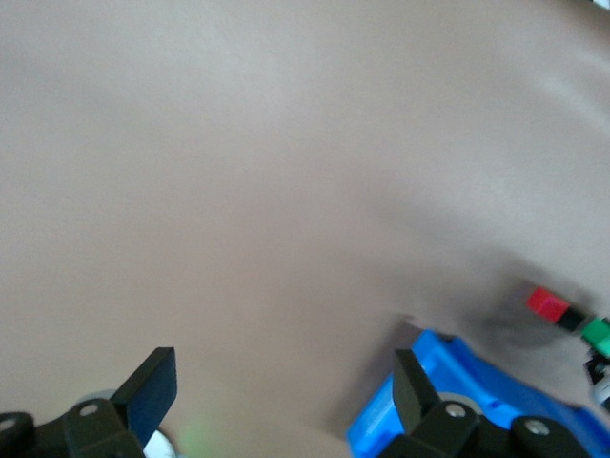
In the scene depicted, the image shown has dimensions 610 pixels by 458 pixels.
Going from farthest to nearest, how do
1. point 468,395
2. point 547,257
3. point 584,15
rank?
point 468,395, point 547,257, point 584,15

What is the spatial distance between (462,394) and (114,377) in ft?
2.047

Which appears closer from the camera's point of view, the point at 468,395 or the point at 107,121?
the point at 107,121

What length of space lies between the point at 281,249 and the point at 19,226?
437mm

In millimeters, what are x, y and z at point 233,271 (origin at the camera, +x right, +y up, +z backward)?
(-121, -63, -606)

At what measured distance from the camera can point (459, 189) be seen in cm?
55.1

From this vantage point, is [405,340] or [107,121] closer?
[107,121]

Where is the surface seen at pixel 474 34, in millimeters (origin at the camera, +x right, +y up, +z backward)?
(224, 267, -493)

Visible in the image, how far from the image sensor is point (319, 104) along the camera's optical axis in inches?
20.84

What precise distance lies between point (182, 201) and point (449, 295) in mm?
452

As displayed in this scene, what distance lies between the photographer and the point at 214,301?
0.623 m

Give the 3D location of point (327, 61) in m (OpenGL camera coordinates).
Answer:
(0.027, 0.239, -0.513)

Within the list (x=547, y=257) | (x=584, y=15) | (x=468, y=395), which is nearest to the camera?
(x=584, y=15)

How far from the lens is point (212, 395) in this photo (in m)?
0.673

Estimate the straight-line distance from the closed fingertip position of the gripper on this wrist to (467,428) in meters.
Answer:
0.086

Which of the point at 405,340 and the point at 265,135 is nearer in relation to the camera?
the point at 265,135

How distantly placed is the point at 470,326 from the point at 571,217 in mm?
228

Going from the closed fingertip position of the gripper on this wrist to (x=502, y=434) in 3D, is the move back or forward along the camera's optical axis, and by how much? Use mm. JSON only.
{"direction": "back", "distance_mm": 63}

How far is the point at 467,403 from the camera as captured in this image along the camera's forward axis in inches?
20.59

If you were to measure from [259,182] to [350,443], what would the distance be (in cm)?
45.8

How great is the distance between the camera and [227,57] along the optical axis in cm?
51.9

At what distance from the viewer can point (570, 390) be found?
628 millimetres

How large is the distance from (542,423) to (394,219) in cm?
48.5

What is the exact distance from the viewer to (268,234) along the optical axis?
0.587 meters

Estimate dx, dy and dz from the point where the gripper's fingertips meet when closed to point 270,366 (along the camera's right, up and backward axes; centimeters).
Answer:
(-5.6, -17.3, -48.5)

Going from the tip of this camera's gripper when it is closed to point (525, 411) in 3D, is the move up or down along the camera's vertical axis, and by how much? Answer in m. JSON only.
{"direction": "down", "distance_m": 0.179}

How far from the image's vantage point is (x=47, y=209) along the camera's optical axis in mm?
595
